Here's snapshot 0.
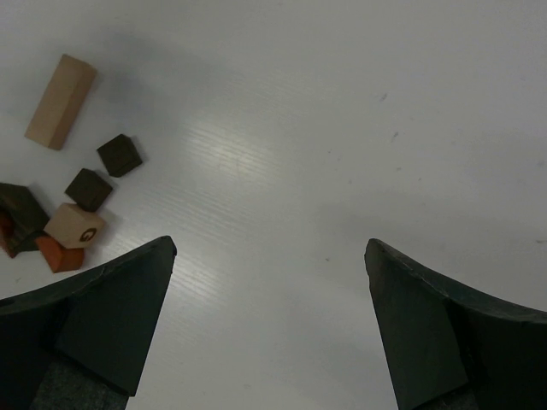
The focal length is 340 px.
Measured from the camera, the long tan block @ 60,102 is 315 millimeters away.
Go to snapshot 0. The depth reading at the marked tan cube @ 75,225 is 288 millimeters.
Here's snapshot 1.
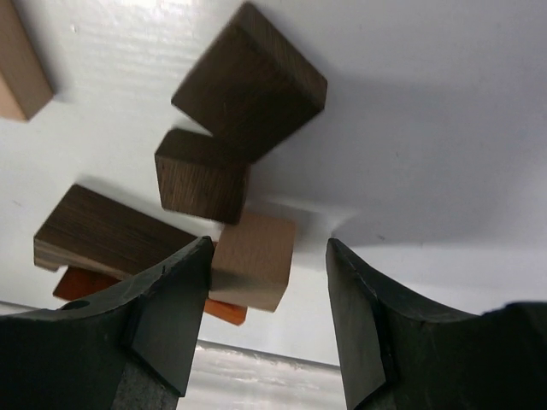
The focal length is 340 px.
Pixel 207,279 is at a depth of 139 millimeters.
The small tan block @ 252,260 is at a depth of 127 millimeters.
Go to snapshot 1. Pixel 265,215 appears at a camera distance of 141 millimeters.
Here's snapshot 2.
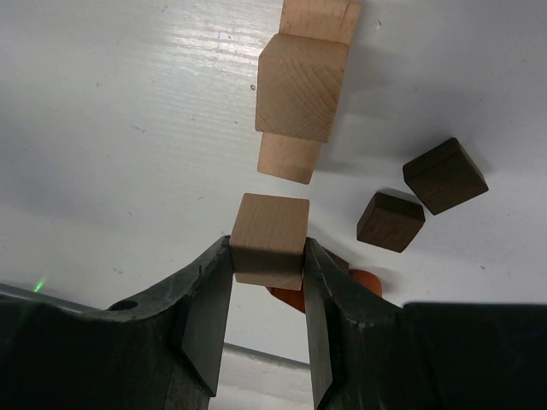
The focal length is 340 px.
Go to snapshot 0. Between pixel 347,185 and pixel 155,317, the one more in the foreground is pixel 155,317.
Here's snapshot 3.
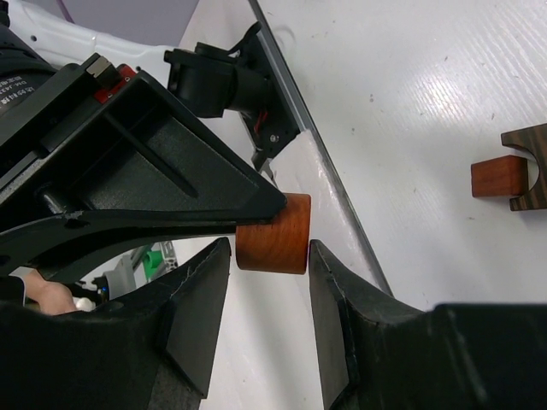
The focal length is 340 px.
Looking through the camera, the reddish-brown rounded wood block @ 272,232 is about 139 millimeters away.
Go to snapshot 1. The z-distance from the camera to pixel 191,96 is 86 millimeters.
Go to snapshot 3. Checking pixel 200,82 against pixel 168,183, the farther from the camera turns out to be pixel 200,82.
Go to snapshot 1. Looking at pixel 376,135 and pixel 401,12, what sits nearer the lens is pixel 401,12.
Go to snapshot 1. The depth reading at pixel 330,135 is 106 millimeters.
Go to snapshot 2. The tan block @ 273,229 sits 137 millimeters from the camera.
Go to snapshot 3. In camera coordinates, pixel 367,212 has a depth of 382 millimeters.
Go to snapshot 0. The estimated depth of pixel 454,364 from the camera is 73 millimeters.
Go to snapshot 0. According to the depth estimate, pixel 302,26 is 310 millimeters from the camera.
